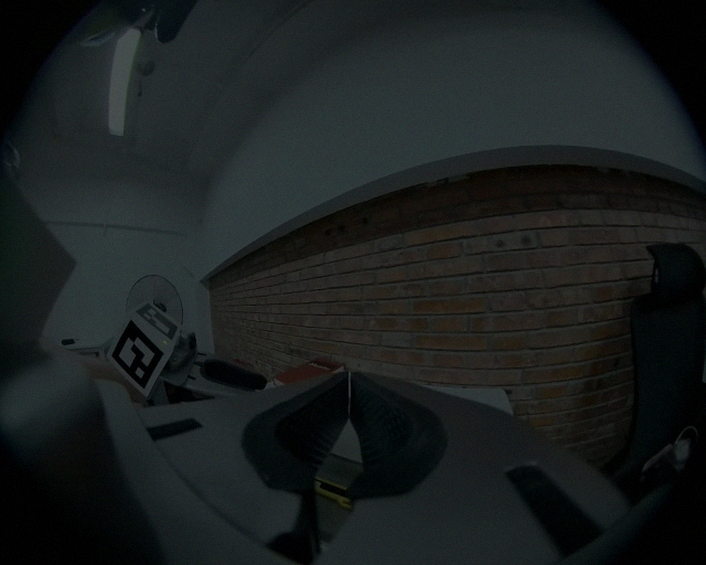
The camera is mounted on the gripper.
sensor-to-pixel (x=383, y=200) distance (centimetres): 57.7
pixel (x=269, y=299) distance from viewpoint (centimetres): 95.8
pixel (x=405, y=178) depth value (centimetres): 43.7
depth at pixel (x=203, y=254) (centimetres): 163.7
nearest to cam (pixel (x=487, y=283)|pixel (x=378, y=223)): pixel (x=487, y=283)
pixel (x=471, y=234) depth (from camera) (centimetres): 42.7
